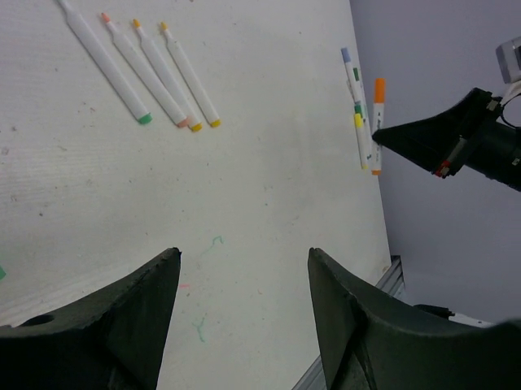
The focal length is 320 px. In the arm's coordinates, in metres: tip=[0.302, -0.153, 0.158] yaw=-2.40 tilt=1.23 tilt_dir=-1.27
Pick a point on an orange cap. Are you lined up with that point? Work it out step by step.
Orange cap: pixel (378, 95)
Going straight down, the gripper lands at: (101, 251)
Gap right in the image ≈ 0.264 m
Gap up in the image ≈ 0.193 m
Image right, in the arm's axes = (cos(yaw), sin(yaw)) = (cos(-2.40), sin(-2.40)) = (-0.737, -0.675)
Image up, in the arm's axes = (-sin(yaw), cos(yaw)) = (0.675, -0.737)
Move = gap right · image right + gap up · image up = 0.264 · (-0.737, -0.675) + 0.193 · (0.675, -0.737) = (-0.064, -0.320) m
Target = tip + move = (0.302, -0.153) + (-0.064, -0.320) = (0.238, -0.473) m
Distance to move = √((-0.064)² + (-0.320)²) = 0.326 m
Lined up (within 0.02 m)? 0.326 ≥ 0.02, so no
